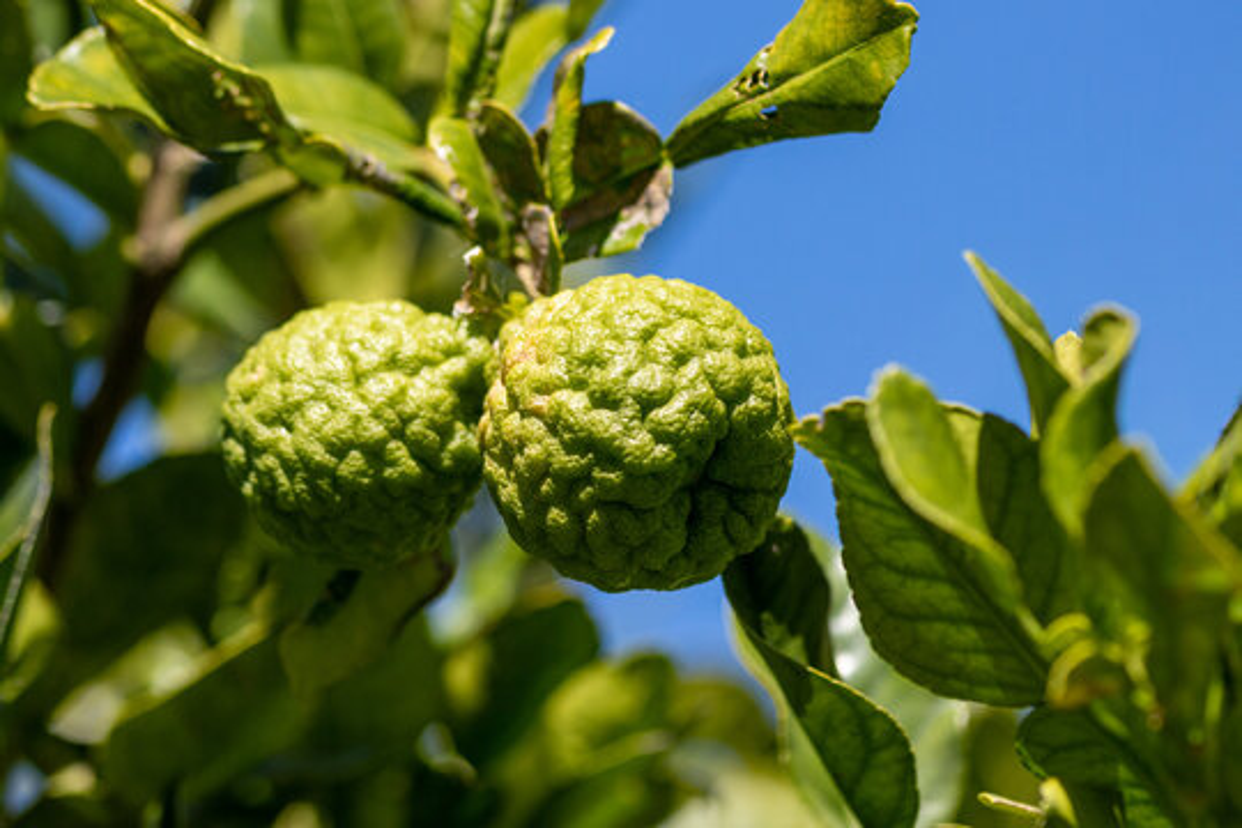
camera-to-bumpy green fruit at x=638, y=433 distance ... 356 mm
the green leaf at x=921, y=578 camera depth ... 353 mm
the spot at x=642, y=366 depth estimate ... 360 mm
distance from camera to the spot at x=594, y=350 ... 361 mm
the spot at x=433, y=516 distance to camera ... 396 mm
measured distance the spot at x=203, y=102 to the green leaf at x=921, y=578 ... 164 mm
